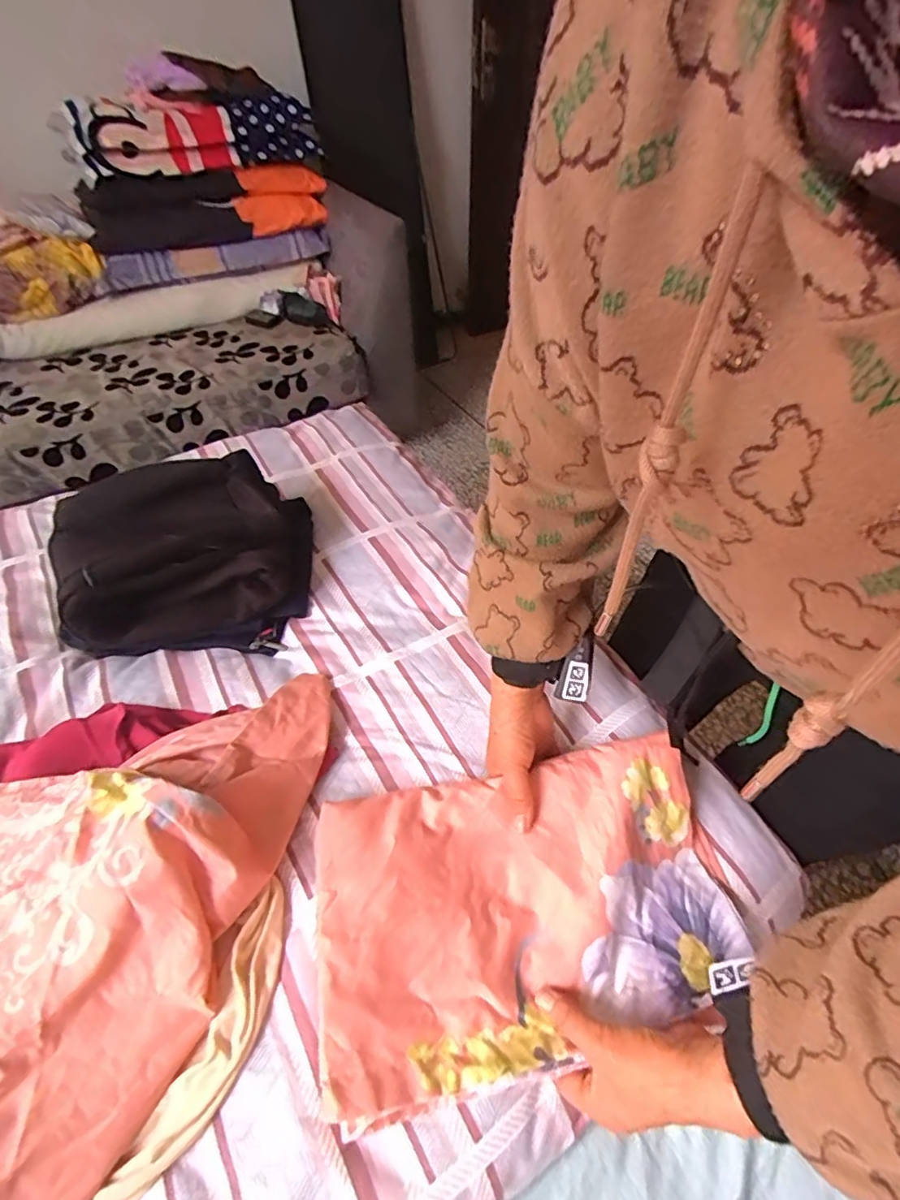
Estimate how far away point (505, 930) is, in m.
0.442
